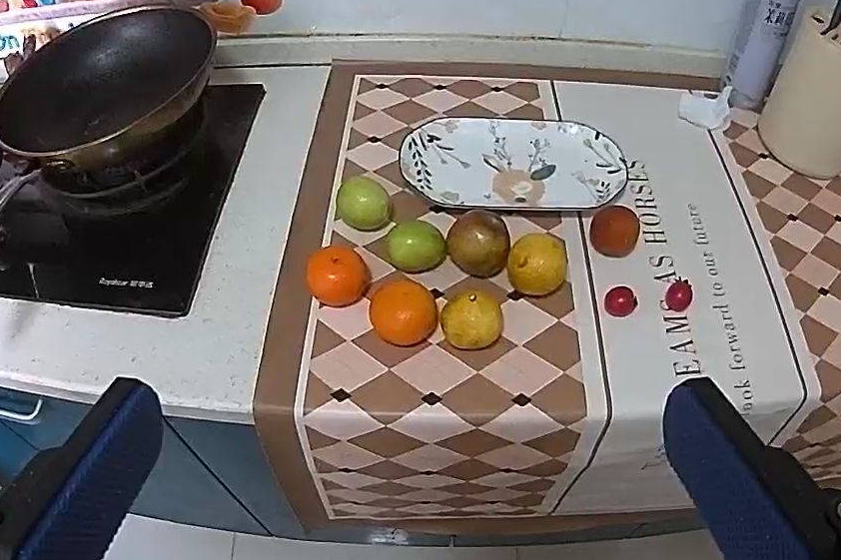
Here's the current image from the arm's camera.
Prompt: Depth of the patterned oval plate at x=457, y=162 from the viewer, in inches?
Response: Roughly 29.3in from the viewpoint.

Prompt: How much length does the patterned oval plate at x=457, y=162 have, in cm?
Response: around 27.6cm

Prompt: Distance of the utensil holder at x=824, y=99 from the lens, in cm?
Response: Close to 65.8cm.

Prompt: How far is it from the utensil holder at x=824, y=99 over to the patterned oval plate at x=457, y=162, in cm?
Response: It comes to 49.5cm.

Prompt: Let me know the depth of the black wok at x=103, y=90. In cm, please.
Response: The camera is 75.4cm from the black wok at x=103, y=90.

